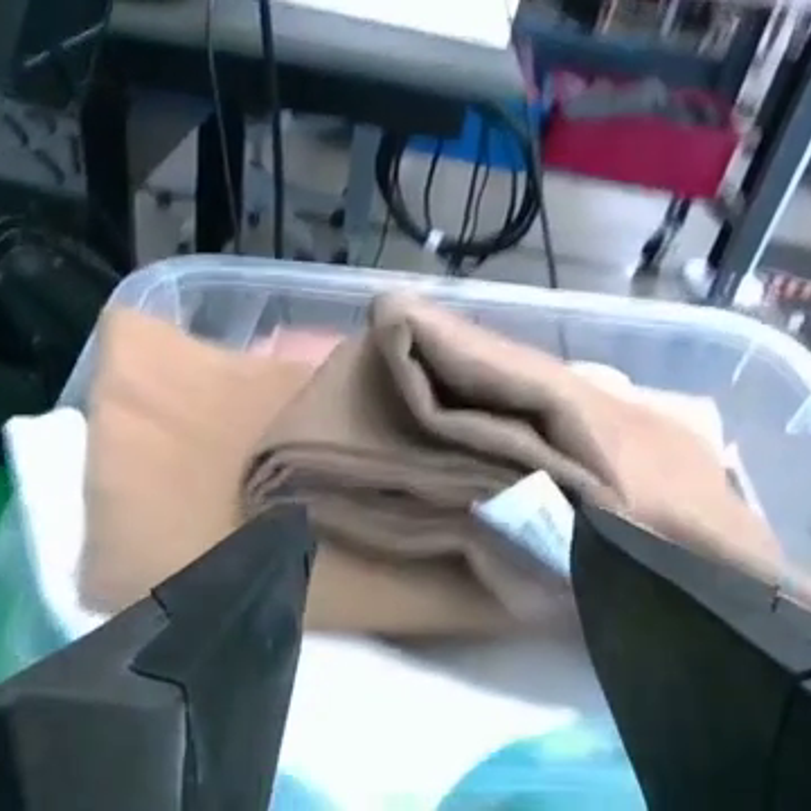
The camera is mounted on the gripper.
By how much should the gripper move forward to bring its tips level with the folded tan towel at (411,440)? Estimated 5.3 cm.
